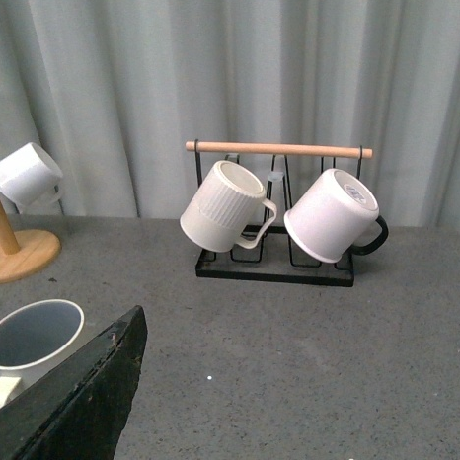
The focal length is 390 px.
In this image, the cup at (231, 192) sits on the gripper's left.
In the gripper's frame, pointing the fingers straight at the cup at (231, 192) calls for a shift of 0.054 m to the left and 0.132 m down.
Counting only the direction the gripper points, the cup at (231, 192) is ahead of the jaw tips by 0.358 m.
